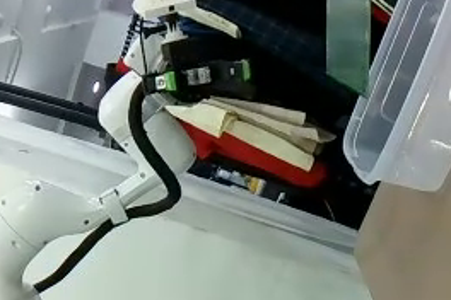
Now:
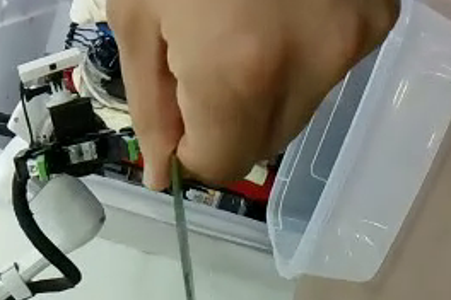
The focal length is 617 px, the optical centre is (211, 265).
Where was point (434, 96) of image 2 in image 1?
out of view
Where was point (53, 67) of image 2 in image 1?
[173, 9]
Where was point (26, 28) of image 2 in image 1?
[68, 35]
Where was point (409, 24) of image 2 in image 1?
out of view
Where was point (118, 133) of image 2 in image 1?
[230, 63]
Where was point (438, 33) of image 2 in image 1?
out of view
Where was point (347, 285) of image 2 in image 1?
[413, 204]
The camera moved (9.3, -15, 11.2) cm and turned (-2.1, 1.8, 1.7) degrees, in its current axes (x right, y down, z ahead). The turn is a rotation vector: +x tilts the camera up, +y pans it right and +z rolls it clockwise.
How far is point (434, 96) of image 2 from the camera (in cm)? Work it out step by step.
Same point in image 1: out of view, so can't triangulate
Depth ≈ 55.2 cm
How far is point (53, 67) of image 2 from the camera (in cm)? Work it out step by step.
Same point in image 1: (173, 9)
Lens distortion: too large to triangulate
Depth ≈ 66.5 cm
